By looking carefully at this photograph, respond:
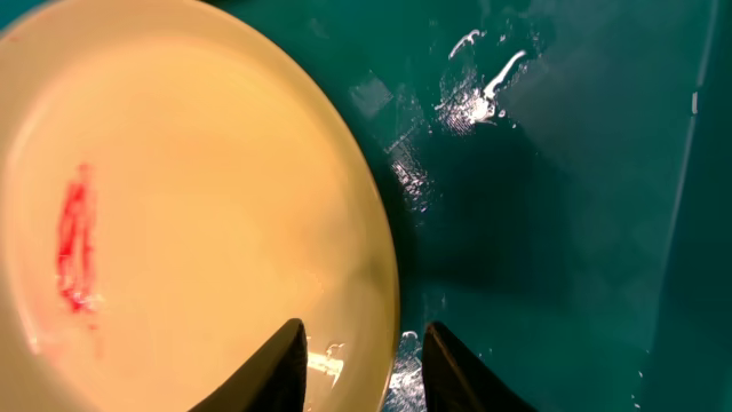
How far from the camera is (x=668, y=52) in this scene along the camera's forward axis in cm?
9.8

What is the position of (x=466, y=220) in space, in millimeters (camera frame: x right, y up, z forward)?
(32, -5, 115)

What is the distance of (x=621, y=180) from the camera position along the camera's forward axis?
0.104 metres

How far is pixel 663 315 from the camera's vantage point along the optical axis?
104 millimetres

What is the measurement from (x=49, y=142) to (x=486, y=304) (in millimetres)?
175

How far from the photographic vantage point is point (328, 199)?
0.401 ft

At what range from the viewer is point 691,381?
0.102 meters

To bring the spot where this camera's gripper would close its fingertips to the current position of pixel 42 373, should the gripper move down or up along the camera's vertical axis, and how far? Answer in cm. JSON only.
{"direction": "down", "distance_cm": 3.8}

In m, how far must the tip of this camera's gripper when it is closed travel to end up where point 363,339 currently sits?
0.031

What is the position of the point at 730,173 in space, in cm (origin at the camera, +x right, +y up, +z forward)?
(9.5, 0.8, 9.5)

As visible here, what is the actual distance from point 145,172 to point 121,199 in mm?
16

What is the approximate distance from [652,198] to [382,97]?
0.083 meters

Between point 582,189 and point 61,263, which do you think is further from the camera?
point 61,263

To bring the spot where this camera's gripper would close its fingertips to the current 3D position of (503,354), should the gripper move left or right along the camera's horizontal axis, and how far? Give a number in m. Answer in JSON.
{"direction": "right", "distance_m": 0.045}

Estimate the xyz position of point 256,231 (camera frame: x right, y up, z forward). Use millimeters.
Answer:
(-37, -10, 130)

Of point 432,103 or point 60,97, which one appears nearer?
point 432,103

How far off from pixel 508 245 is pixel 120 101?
14.5 centimetres

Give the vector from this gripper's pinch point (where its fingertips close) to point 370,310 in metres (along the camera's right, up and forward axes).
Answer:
(0.003, 0.000, 0.027)

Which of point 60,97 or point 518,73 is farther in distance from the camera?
point 60,97

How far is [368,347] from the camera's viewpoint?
4.85 inches

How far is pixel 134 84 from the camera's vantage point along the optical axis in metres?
0.134

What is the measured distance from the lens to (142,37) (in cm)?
12.8

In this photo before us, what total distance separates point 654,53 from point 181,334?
180 millimetres

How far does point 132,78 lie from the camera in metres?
0.134
